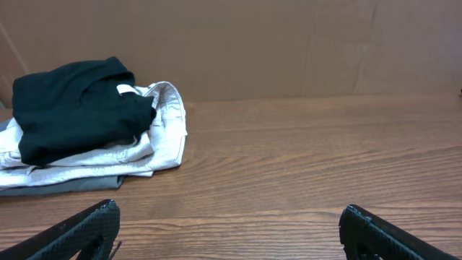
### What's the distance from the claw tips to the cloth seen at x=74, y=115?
350mm

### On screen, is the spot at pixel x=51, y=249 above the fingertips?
no

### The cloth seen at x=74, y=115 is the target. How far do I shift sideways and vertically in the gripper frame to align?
236mm left, then 60mm down

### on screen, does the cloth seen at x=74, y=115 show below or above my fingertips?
above

